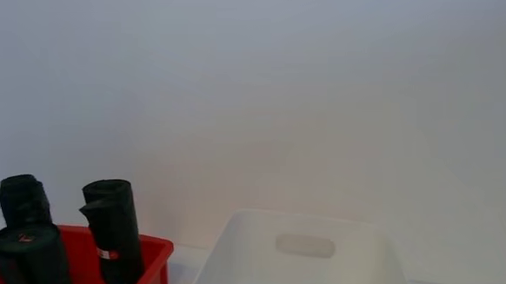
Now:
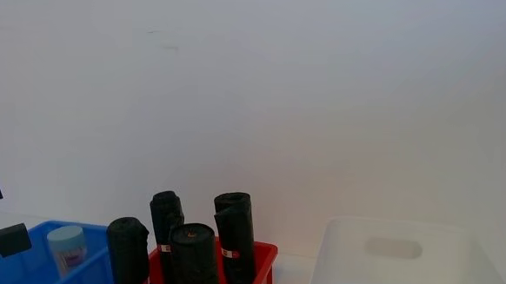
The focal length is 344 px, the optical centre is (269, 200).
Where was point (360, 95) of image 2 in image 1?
[273, 69]
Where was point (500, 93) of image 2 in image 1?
[422, 78]
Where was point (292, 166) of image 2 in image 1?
[197, 148]
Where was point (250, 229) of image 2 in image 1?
[132, 224]
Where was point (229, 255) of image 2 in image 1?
[106, 256]
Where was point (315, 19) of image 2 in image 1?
out of view
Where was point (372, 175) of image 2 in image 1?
[286, 163]
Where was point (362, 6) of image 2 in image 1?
out of view
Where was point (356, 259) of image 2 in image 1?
[265, 257]
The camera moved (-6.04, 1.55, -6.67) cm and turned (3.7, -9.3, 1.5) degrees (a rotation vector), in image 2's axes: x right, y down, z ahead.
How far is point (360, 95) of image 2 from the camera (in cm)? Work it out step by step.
Match in image 1: (273, 69)
Lens distortion: small
Without the rotation = (273, 69) rotated by (-3.7, 9.3, -1.5) degrees = (326, 91)
Shift in x = 326 − 360 = -34 px
Pixels from centre = 326 − 269 = 57 px
Depth = (focal length × move right − pixels from centre × move ahead) ÷ shift = (344 × (-6.04) − 57 × (-6.67)) ÷ (-34) = (-2077.76 − (-380.19)) ÷ (-34) = -1697.57 ÷ (-34) = 49.9 cm
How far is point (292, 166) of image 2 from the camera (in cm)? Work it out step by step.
Match in image 1: (197, 148)
Lens distortion: small
Without the rotation = (197, 148) rotated by (-3.7, 9.3, -1.5) degrees = (253, 173)
Shift in x = 253 − 292 = -39 px
Pixels from centre = 253 − 269 = -16 px
Depth = (focal length × move right − pixels from centre × move ahead) ÷ shift = (344 × (-6.04) − (-16) × (-6.67)) ÷ (-39) = (-2077.76 − 106.72) ÷ (-39) = -2184.48 ÷ (-39) = 56.0 cm
